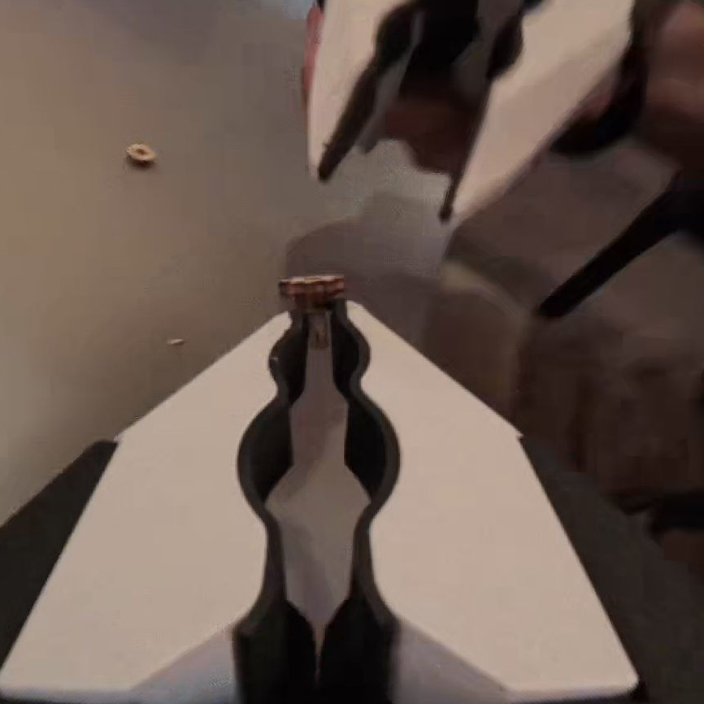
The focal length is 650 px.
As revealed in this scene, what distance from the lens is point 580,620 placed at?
0.231ft

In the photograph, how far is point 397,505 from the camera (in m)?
0.09

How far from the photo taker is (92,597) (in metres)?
0.07

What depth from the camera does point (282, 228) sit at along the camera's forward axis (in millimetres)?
282

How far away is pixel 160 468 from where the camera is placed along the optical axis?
3.50 inches

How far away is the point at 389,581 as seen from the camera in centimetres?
7.4

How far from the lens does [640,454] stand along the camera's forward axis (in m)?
0.33

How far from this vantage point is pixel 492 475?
0.296 feet
